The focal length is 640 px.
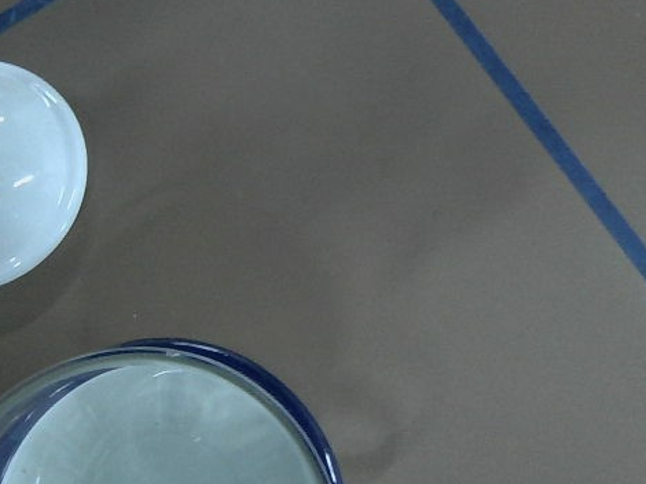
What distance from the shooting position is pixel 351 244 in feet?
0.971

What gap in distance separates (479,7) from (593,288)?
5.67 inches

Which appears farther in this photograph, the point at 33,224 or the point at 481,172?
the point at 481,172

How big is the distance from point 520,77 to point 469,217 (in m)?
0.073

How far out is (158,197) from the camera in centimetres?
29.5

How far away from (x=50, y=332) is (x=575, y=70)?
0.275 metres

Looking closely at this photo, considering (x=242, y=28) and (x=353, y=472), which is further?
(x=242, y=28)

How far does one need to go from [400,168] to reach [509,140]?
53mm

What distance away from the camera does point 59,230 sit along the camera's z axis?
28.4cm

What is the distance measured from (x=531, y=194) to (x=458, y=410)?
0.104 m

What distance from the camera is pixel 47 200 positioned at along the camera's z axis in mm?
282

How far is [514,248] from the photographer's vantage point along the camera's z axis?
0.980 ft

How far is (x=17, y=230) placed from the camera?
0.913 feet

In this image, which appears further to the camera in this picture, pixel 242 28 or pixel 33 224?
pixel 242 28

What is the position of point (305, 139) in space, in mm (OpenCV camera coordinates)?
(-8, -49, 301)

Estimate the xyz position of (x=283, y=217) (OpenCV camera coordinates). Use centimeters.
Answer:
(-1.8, -1.1, 29.6)

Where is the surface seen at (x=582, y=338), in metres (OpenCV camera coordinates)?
(0.116, 0.043, 0.295)

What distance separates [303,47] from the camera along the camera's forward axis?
308mm

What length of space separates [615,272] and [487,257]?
0.058m

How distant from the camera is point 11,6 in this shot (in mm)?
304

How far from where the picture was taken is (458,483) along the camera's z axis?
0.284 meters
